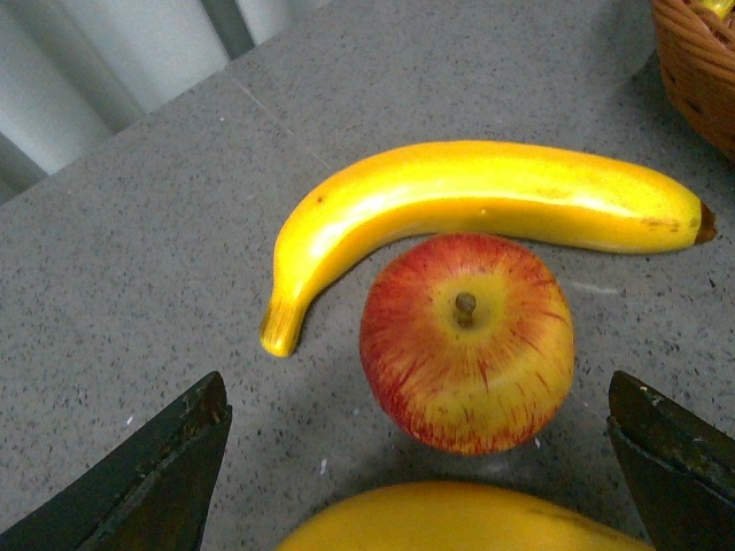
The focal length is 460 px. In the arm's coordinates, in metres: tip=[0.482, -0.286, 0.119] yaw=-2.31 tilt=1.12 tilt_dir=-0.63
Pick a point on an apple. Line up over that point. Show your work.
Apple: pixel (467, 333)
Where the gripper would land: (421, 426)
Gap right in the image ≈ 0.015 m
Gap up in the image ≈ 0.023 m
Image right, in the arm's axes = (cos(yaw), sin(yaw)) = (cos(-2.31), sin(-2.31)) = (-0.674, -0.739)
Image up, in the arm's axes = (-sin(yaw), cos(yaw)) = (0.739, -0.674)
Move = gap right * image right + gap up * image up = 0.015 * (-0.674, -0.739) + 0.023 * (0.739, -0.674) = (0.007, -0.027) m
Target = tip + move = (0.482, -0.286) + (0.007, -0.027) = (0.489, -0.313) m
Distance to move = sqrt(0.007^2 + (-0.027)^2) = 0.028 m
Lined up before moving (within 0.02 m)? 0.028 >= 0.02, so no
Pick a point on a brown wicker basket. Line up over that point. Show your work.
Brown wicker basket: pixel (695, 40)
Where the gripper would land: (421, 426)
Gap right in the image ≈ 0.114 m
Gap up in the image ≈ 0.138 m
Image right, in the arm's axes = (cos(yaw), sin(yaw)) = (cos(-2.31), sin(-2.31)) = (-0.674, -0.739)
Image up, in the arm's axes = (-sin(yaw), cos(yaw)) = (0.739, -0.674)
Move = gap right * image right + gap up * image up = 0.114 * (-0.674, -0.739) + 0.138 * (0.739, -0.674) = (0.025, -0.177) m
Target = tip + move = (0.482, -0.286) + (0.025, -0.177) = (0.507, -0.463) m
Distance to move = sqrt(0.025^2 + (-0.177)^2) = 0.179 m
Lined up before moving (within 0.02 m)? 0.179 >= 0.02, so no
